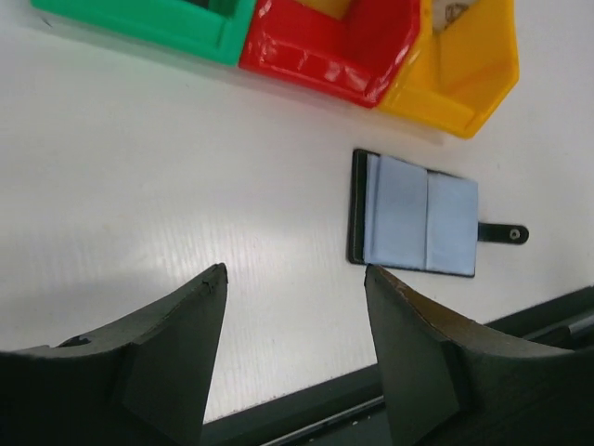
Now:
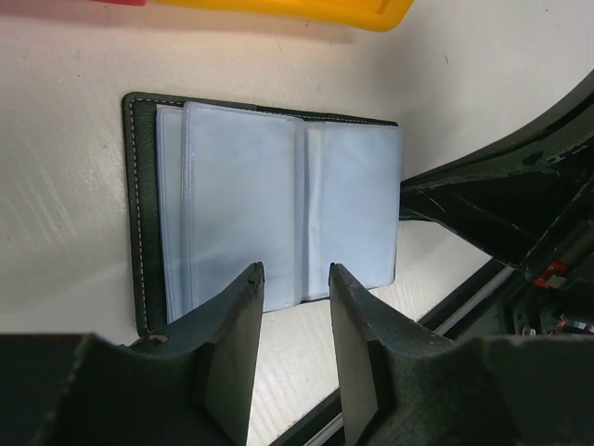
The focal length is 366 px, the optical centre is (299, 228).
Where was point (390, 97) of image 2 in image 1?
[471, 173]
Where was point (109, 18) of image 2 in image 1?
[355, 119]
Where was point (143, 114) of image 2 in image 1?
[361, 158]
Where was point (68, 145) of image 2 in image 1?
[334, 164]
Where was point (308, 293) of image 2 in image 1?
[427, 264]
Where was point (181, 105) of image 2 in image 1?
[378, 155]
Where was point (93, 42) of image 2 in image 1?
[348, 127]
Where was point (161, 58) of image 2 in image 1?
[371, 136]
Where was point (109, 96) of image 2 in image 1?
[351, 148]
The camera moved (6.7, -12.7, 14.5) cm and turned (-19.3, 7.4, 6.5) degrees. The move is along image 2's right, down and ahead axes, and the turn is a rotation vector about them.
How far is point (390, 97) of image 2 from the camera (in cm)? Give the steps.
In image 1: (471, 173)
Lens distortion: small
Without the rotation = (471, 173) rotated by (19.3, -7.4, -6.5) degrees = (418, 23)
Parallax in y = 23 - 97 = -74 px
Pixels from centre = 23 - 228 = -205 px
Depth = (focal length * move down - pixels from centre * move ahead) / parallax = (366 * (-12.7) - (-205) * 14.5) / (-74) = (-4648.2 - (-2972.5)) / (-74) = -1675.7 / (-74) = 22.6 cm
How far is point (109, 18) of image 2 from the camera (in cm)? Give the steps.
In image 1: (355, 119)
Lens distortion: small
Without the rotation = (355, 119) rotated by (19.3, -7.4, -6.5) degrees = (290, -39)
Parallax in x = 290 - 109 = 181 px
Pixels from centre = 290 - 299 = -9 px
Depth = (focal length * move right - pixels from centre * move ahead) / parallax = (366 * 6.7 - (-9) * 14.5) / 181 = (2452.2 - (-130.5)) / 181 = 2582.7 / 181 = 14.3 cm
